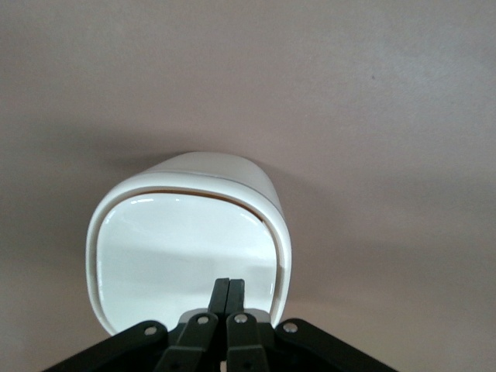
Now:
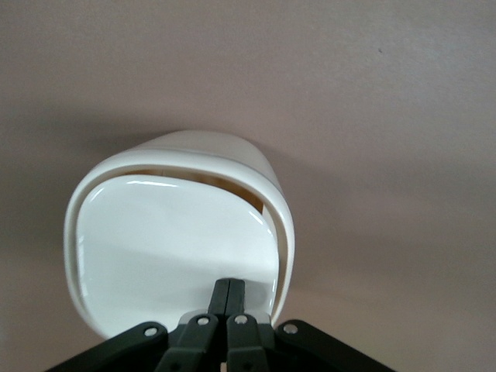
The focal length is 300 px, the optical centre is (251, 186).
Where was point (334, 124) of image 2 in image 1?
[332, 144]
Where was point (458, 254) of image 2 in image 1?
[456, 268]
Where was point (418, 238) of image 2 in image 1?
[416, 252]
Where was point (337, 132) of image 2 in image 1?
[335, 152]
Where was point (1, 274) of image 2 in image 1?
[23, 285]
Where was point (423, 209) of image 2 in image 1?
[420, 224]
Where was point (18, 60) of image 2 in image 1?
[46, 90]
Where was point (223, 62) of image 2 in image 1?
[229, 89]
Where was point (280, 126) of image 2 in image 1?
[282, 147]
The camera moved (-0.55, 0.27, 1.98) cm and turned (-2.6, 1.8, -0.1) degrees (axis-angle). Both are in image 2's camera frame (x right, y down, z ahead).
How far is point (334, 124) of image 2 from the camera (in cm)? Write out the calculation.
In image 1: (332, 144)
Lens distortion: small
Without the rotation = (332, 144) rotated by (2.6, -1.8, 0.1) degrees = (323, 131)
Shift in x = 323 − 334 = -11 px
Pixels from centre = 323 − 251 = 72 px
Depth = (focal length × move right − pixels from centre × move ahead) ÷ shift = (300 × (-0.55) − 72 × 1.98) ÷ (-11) = (-165 − 142.56) ÷ (-11) = -307.56 ÷ (-11) = 28.0 cm
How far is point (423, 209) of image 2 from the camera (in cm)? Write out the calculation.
In image 1: (420, 224)
Lens distortion: small
Without the rotation = (420, 224) rotated by (2.6, -1.8, 0.1) degrees = (407, 210)
Shift in x = 407 − 423 = -16 px
Pixels from centre = 407 − 251 = 156 px
Depth = (focal length × move right − pixels from centre × move ahead) ÷ shift = (300 × (-0.55) − 156 × 1.98) ÷ (-16) = (-165 − 308.88) ÷ (-16) = -473.88 ÷ (-16) = 29.6 cm
